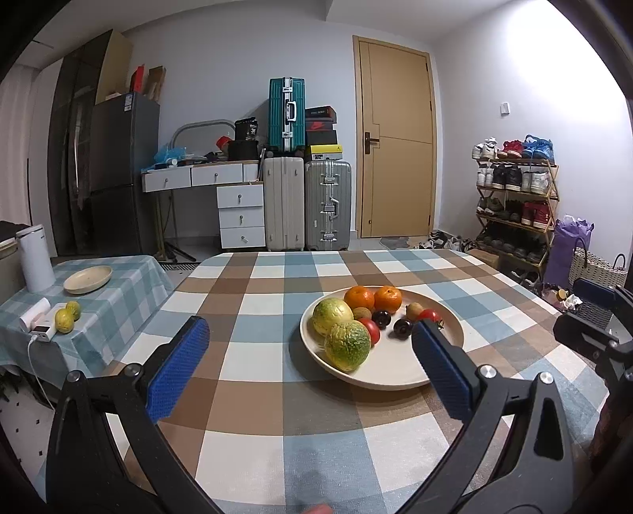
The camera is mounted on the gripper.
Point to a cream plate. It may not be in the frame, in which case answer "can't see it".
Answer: (412, 375)
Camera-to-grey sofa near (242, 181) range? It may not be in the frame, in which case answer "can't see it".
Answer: can't see it
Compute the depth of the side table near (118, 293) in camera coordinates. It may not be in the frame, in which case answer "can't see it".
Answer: 2.0 feet.
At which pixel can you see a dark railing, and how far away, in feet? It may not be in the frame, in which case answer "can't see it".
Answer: can't see it
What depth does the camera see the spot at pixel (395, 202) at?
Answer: 10.4 feet.
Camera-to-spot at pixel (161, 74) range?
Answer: 6.7 feet.
